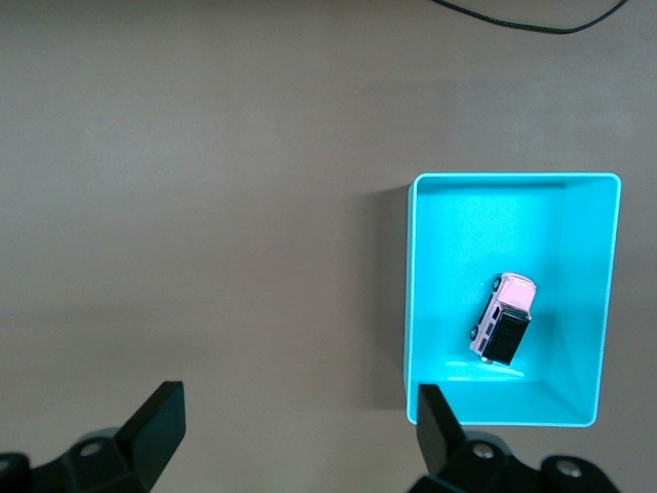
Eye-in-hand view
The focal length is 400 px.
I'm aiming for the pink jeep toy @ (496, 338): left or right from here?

right

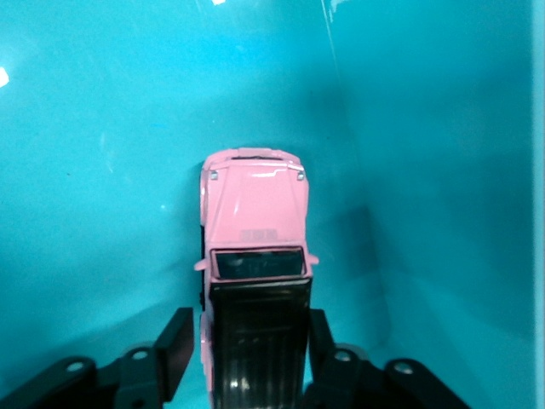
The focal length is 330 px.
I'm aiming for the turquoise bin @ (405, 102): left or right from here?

right

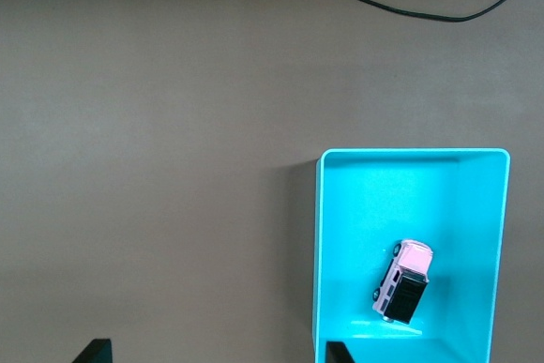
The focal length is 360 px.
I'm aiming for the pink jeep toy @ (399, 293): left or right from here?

right

